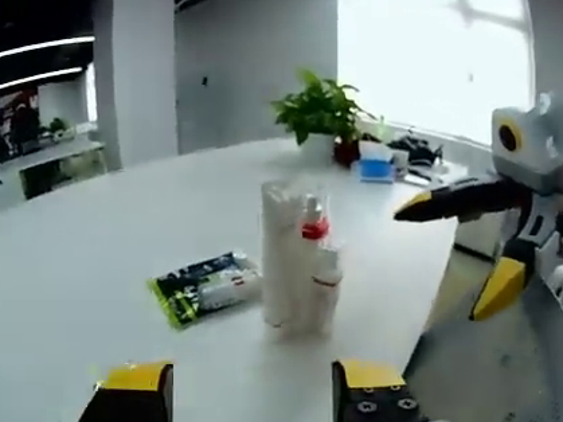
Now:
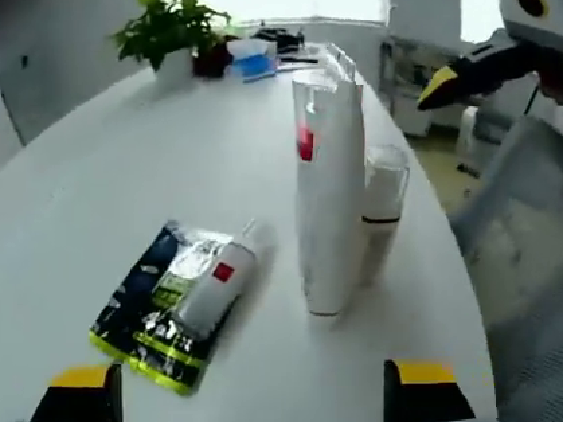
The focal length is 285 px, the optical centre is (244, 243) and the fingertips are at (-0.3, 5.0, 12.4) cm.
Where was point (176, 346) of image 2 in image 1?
[190, 304]
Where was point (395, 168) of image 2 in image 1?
[336, 251]
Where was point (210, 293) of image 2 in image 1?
[226, 289]
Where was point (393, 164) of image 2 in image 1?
[337, 249]
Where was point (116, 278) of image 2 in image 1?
[185, 262]
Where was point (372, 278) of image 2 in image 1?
[318, 318]
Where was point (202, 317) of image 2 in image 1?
[211, 296]
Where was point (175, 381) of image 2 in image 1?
[179, 321]
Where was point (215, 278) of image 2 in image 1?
[232, 282]
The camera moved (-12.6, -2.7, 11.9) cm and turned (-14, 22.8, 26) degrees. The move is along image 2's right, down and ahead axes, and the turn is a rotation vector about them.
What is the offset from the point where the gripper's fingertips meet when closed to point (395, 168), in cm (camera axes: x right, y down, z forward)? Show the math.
Same point in image 1: (336, 251)
Lens distortion: too large to triangulate
Depth ≈ 14.4 cm
Right of the camera ≈ 8.7 cm
Down from the camera ≈ -4.3 cm
From the fingertips = (right, down, depth) − fingertips = (8.7, -4.3, 14.4) − (-0.3, 5.0, 12.4) = (9.0, -9.3, 2.0) cm
Between the fingers? no
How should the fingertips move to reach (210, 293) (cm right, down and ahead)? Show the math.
Same point in image 1: (226, 289)
Lens distortion: small
Corrected for the turn = (226, 289) rotated by (14, -22.8, -26) degrees = (116, 252)
Shift in x = 116 − 210 = -94 px
Pixels from centre = 116 − 244 = -128 px
Depth = (focal length × move right − pixels from centre × move ahead) / shift = (285 × (-12.6) − (-128) × 11.9) / (-94) = (-3591 − (-1523.2)) / (-94) = -2067.8 / (-94) = 22.0 cm
Right of the camera ≈ -2.7 cm
Down from the camera ≈ 4.0 cm
From the fingertips = (right, down, depth) − fingertips = (-2.7, 4.0, 22.0) − (-0.3, 5.0, 12.4) = (-2.4, -1.0, 9.6) cm
Between the fingers? no
